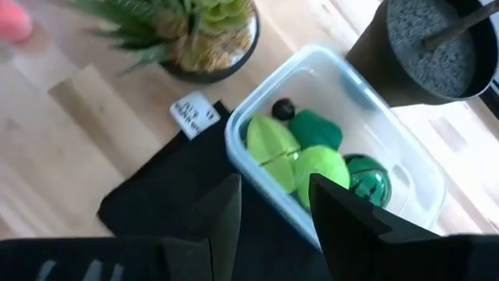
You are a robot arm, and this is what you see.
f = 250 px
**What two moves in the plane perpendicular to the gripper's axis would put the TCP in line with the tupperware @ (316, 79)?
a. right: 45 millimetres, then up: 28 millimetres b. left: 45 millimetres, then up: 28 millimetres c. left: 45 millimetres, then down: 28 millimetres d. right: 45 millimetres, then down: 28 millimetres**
a.

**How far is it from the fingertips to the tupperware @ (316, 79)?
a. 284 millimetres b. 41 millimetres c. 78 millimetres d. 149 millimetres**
d.

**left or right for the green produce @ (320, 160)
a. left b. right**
b.

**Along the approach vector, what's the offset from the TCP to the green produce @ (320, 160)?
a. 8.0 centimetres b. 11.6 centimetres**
a.

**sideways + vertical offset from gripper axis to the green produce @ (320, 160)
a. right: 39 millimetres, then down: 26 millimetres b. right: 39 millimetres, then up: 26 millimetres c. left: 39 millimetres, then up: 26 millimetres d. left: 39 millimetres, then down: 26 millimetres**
a.

